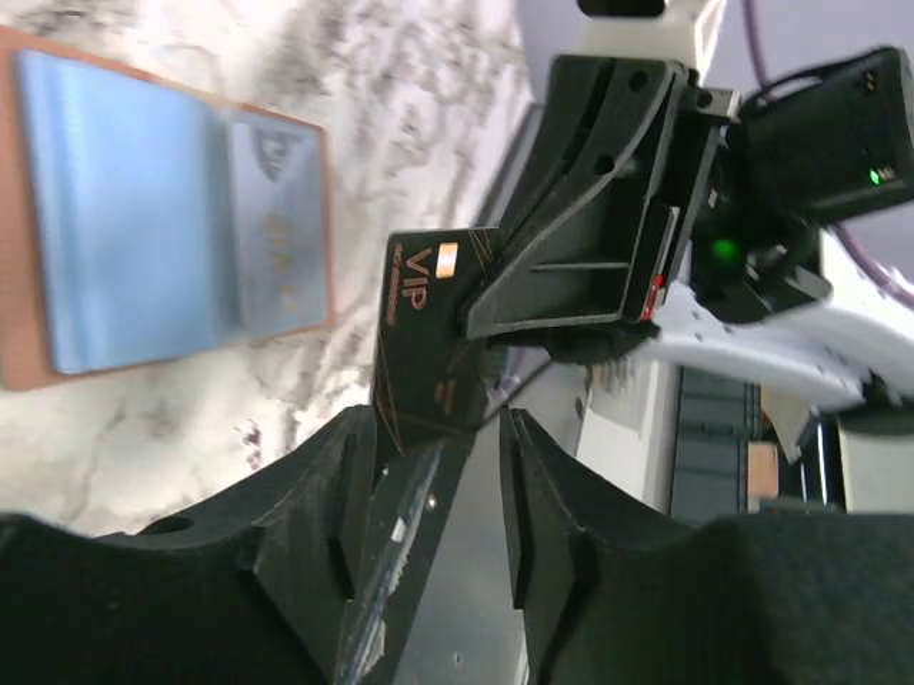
Given that the pale printed credit card at (277, 156) won't move, must the dark credit card at (426, 388) go left or right to reach it?
=> Left
Ignoring left and right, is the pale printed credit card at (277, 156) up or down from the dark credit card at (426, 388) in the picture?
=> Up
Does forward motion of 17 mm put the gripper's fingertips on the far side of the point level with the dark credit card at (426, 388)?
=> No
